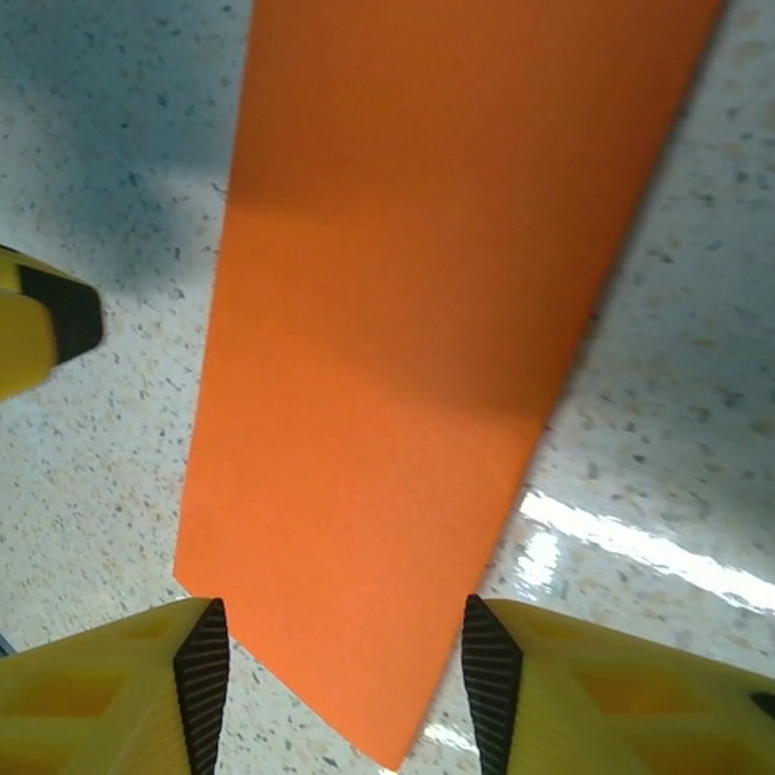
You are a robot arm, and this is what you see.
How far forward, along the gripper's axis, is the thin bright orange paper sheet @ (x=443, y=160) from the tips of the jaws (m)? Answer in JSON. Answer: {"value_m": 0.065}
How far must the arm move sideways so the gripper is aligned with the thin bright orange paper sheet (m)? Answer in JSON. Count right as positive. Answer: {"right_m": 0.020}
